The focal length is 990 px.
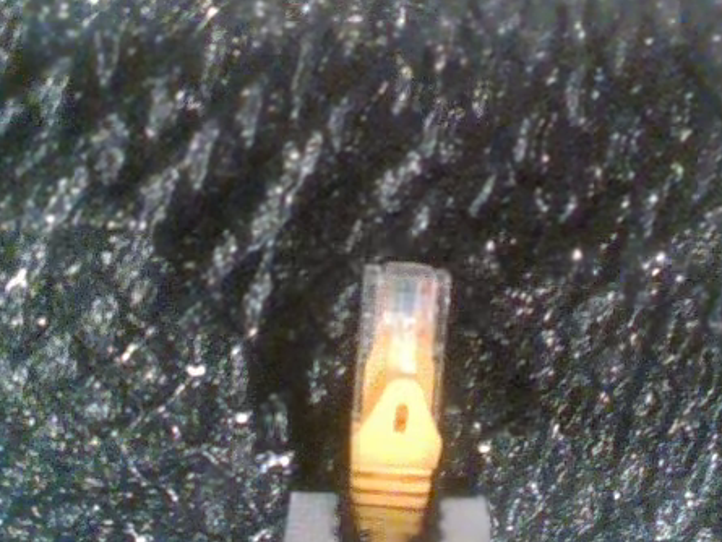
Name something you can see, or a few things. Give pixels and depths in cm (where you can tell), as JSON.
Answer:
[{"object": "cable", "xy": [399, 357]}, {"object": "black foam mat", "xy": [112, 244], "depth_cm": 14.0}]

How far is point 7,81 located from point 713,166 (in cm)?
9.7

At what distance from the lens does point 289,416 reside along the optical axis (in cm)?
15.1

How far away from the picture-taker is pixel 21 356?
0.146 metres

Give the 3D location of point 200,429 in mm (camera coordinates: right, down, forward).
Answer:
(-24, 24, 151)

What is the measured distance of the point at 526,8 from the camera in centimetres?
13.4

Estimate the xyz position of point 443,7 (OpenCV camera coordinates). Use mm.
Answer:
(11, -35, 133)

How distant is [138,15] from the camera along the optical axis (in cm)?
13.1

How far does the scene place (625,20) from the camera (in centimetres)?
13.5

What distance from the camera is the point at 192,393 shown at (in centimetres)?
14.9

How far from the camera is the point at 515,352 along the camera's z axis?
0.489 feet

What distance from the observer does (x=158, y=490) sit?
0.508 feet

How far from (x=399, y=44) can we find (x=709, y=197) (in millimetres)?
50

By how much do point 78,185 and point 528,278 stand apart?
2.55 inches

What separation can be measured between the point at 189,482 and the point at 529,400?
5.5cm
